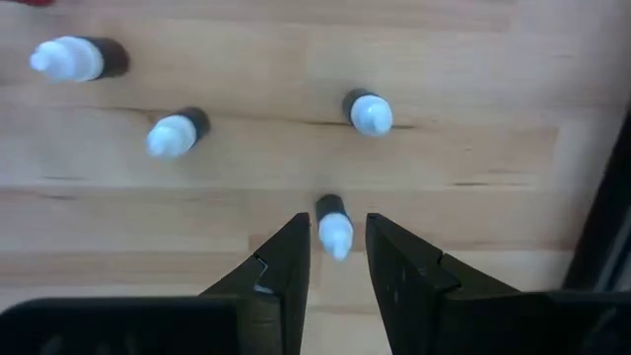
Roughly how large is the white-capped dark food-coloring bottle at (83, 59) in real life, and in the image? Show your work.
True span ≈ 4.5 cm
Endpoints: (30, 59), (129, 59)
Apparent span = 129 − 30 = 99 px
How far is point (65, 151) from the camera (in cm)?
17.7
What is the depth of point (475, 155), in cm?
19.0
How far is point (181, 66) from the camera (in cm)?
16.4
